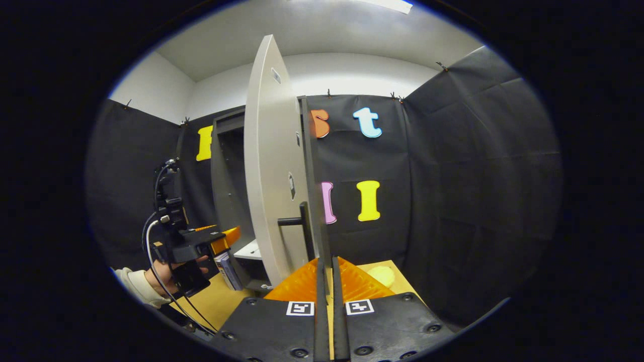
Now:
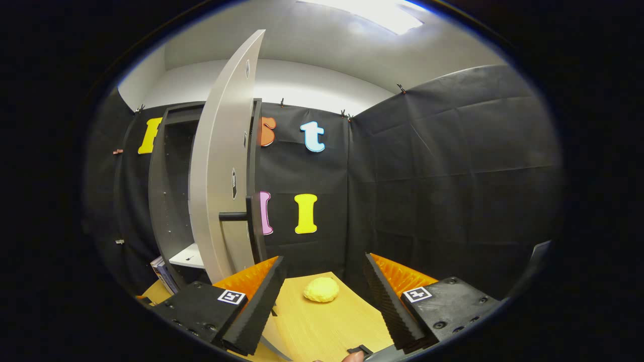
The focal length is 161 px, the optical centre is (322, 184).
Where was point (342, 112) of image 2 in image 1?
[392, 95]
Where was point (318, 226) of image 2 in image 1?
[381, 213]
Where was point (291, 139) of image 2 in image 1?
[346, 128]
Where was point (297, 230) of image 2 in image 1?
[360, 218]
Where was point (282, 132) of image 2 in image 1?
[336, 122]
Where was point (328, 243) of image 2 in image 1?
[391, 230]
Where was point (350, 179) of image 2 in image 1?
[412, 163]
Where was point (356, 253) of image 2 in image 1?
[419, 240]
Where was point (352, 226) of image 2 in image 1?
[416, 212]
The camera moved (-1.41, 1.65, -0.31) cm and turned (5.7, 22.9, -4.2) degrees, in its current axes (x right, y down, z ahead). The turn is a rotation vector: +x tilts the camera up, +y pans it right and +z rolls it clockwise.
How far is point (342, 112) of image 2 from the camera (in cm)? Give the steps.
Same point in image 1: (392, 95)
Lens distortion: too large to triangulate
Depth by eye ≈ 126.6 cm
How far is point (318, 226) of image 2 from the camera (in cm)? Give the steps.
Same point in image 1: (381, 213)
Lens distortion: too large to triangulate
Depth by eye ≈ 105.6 cm
